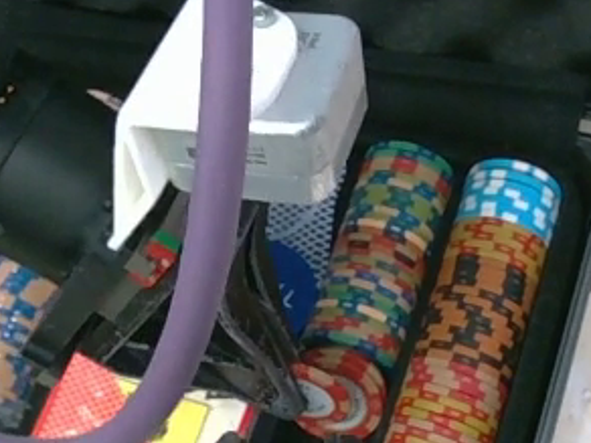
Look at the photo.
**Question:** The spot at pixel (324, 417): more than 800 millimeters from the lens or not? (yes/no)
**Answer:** no

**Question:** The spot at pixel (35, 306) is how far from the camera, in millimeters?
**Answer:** 379 millimeters

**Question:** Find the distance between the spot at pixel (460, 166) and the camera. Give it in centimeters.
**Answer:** 37 centimeters

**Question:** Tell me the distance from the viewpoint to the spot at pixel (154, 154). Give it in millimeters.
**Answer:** 211 millimeters

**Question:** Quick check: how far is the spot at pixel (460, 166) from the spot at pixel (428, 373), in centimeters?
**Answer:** 10 centimeters

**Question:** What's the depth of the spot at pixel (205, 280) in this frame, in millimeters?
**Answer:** 154 millimeters

